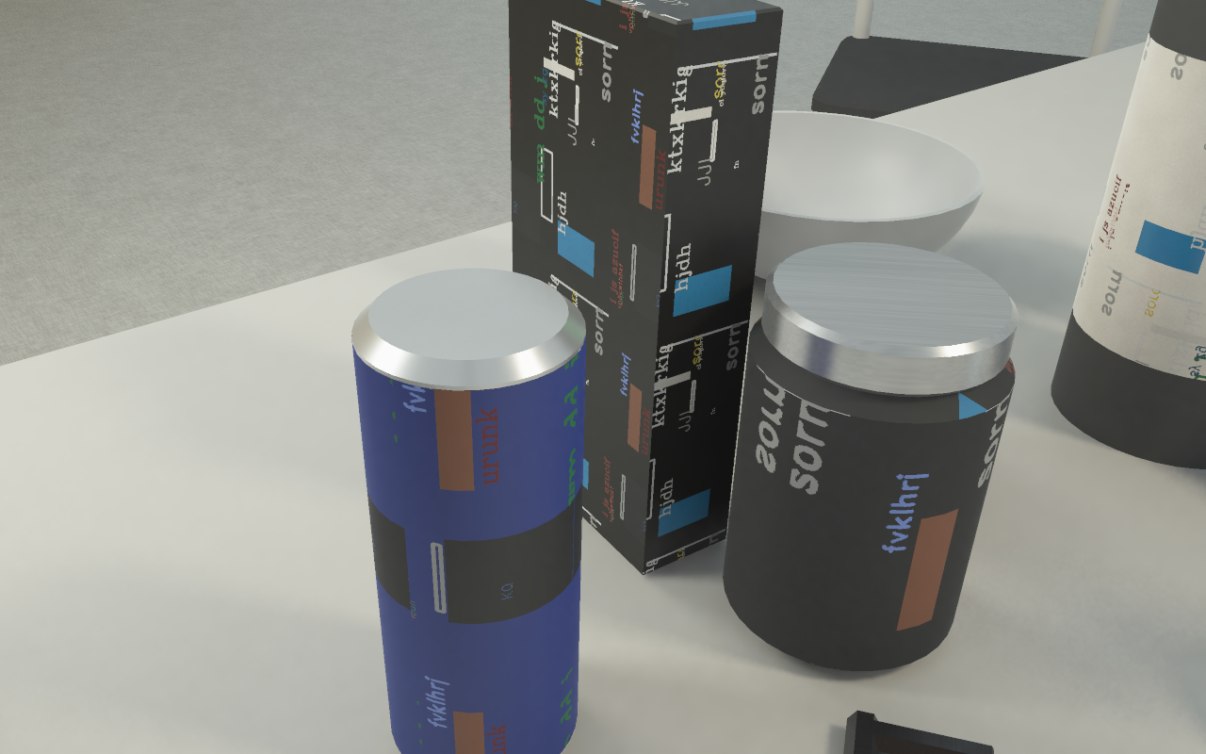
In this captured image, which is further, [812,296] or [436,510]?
[812,296]

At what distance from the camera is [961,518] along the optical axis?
310 millimetres

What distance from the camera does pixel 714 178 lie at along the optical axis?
0.310m

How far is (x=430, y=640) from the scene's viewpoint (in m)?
0.267

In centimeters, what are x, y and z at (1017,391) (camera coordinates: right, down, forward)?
(18.3, 0.6, 48.6)

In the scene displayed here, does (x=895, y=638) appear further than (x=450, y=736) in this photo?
Yes

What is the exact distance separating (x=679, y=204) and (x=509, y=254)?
0.978 feet

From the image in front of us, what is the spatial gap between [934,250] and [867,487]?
272mm

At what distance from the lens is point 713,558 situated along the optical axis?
38.3 centimetres

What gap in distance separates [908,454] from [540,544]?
0.103 metres

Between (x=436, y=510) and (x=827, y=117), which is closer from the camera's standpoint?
(x=436, y=510)

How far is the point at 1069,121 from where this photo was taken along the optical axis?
0.831 m

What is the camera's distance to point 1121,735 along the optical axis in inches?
12.59

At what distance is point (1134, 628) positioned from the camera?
35.9 cm

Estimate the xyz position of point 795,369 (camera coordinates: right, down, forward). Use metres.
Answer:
(0.052, -0.002, 0.299)

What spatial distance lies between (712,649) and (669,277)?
0.389 ft

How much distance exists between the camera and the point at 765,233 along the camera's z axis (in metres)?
0.515
